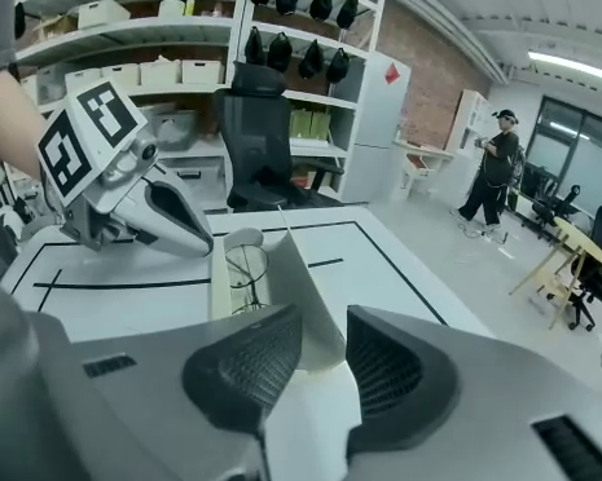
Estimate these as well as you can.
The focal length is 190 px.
Operator: distance point (316, 120) and point (443, 54)
(in feet)
Robot: 8.5 feet
Operator: distance point (491, 281) and point (473, 126)
(in feet)
Robot: 9.7 feet
Operator: distance point (389, 182) and point (492, 133)
(in feet)
Robot: 10.1 feet
Operator: Which has the larger depth value, point (473, 126) or point (443, 54)?
Robot: point (473, 126)
Operator: Point (492, 133) or point (430, 45): which one is farther away from the camera?
Robot: point (492, 133)
Operator: Find the distance between point (491, 281) and the camera. (in feet)
Robot: 4.1 feet
Operator: I want to know how far point (316, 120) is from the camera. (in feet)
Robot: 5.0 feet
Operator: what is distance of point (389, 182) to the camera
(in feet)
Robot: 7.3 feet
